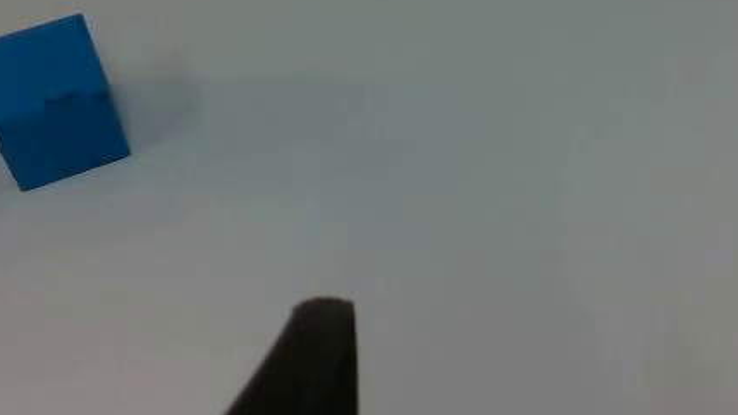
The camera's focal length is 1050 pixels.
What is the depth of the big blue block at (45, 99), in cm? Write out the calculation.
Physical span ≈ 6.6 cm
Endpoints: (23, 32), (70, 174)
Span in the image = √((70 − 23)² + (174 − 32)²) = 150 px
Depth = focal length × physical span / span in the image = 1050 × 6.6 / 150 = 46.2 cm
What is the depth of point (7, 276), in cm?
43.9
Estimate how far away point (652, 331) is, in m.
0.417
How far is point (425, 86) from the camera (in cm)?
50.2
